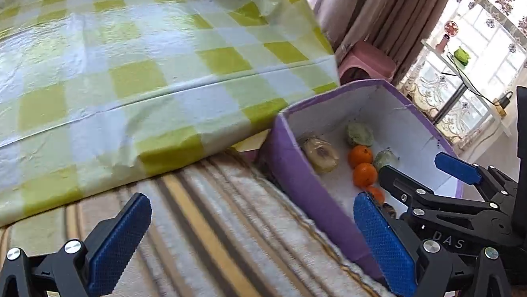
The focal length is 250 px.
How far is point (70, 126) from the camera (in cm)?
17.8
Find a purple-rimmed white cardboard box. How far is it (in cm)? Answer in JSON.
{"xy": [315, 201], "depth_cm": 21.8}
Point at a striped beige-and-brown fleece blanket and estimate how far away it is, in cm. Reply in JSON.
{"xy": [235, 252], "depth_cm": 14.4}
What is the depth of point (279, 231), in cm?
17.5
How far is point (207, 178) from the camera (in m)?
0.206
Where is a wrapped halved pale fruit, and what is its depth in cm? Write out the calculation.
Pixel: (321, 155)
Edges: (309, 136), (332, 170)
Apparent size = √((332 - 309)² + (170 - 136)²) = 41 px
Actual size ≈ 6.3 cm
Distance = focal length × actual size / apparent size = 250 × 6.3 / 41 = 38.4 cm
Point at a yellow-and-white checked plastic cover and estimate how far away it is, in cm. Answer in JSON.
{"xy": [112, 61], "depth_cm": 24.8}
